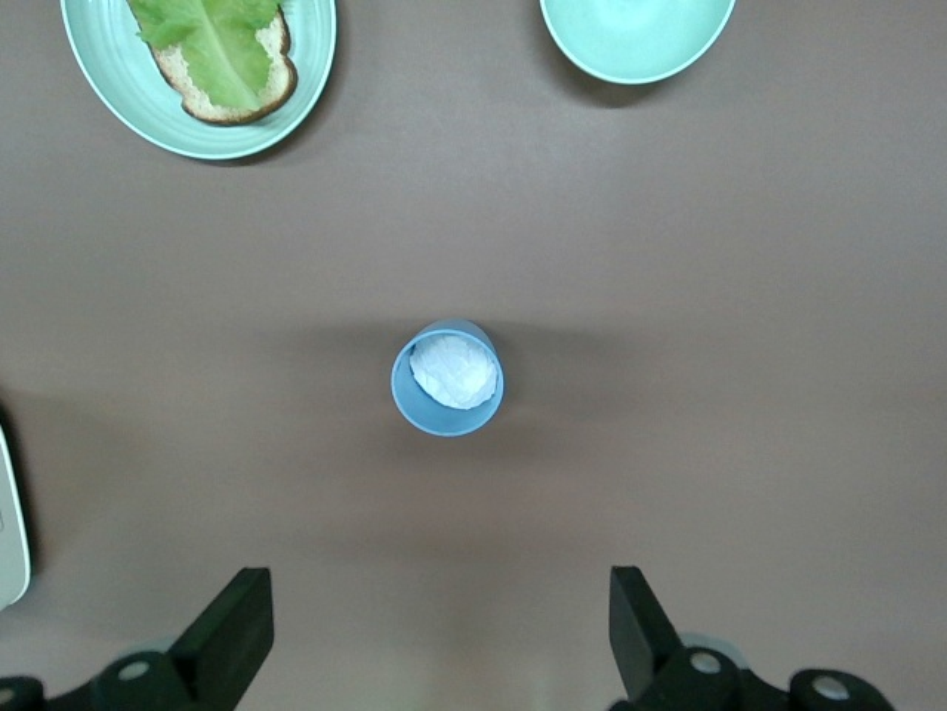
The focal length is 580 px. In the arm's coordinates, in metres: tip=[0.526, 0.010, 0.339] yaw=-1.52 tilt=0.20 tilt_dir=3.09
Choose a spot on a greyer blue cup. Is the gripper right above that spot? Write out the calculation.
Greyer blue cup: pixel (422, 411)
Spot straight below the gripper: (471, 336)
Error right in the image ≈ -0.038 m
Error up in the image ≈ -0.052 m
Image right, in the arm's axes = (cos(yaw), sin(yaw)) = (cos(-1.52), sin(-1.52)) = (0.051, -0.999)
Image up, in the arm's axes = (-sin(yaw), cos(yaw)) = (0.999, 0.051)
Move = error right · image right + error up · image up = -0.038 · (0.051, -0.999) + (-0.052) · (0.999, 0.051) = (-0.054, 0.035) m
Target = tip + move = (0.526, 0.010) + (-0.054, 0.035) = (0.472, 0.045) m
Length of the move = √((-0.054)² + 0.035²) = 0.064 m
Lined up (within 0.02 m)? 0.064 ≥ 0.02, so no
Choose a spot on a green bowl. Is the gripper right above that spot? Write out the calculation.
Green bowl: pixel (619, 40)
Spot straight below the gripper: (471, 336)
Error right in the image ≈ 0.113 m
Error up in the image ≈ 0.214 m
Image right, in the arm's axes = (cos(yaw), sin(yaw)) = (cos(-1.52), sin(-1.52)) = (0.051, -0.999)
Image up, in the arm's axes = (-sin(yaw), cos(yaw)) = (0.999, 0.051)
Move = error right · image right + error up · image up = 0.113 · (0.051, -0.999) + 0.214 · (0.999, 0.051) = (0.220, -0.102) m
Target = tip + move = (0.526, 0.010) + (0.220, -0.102) = (0.746, -0.092) m
Length of the move = √(0.220² + (-0.102)²) = 0.242 m
Lined up (within 0.02 m)? 0.242 ≥ 0.02, so no
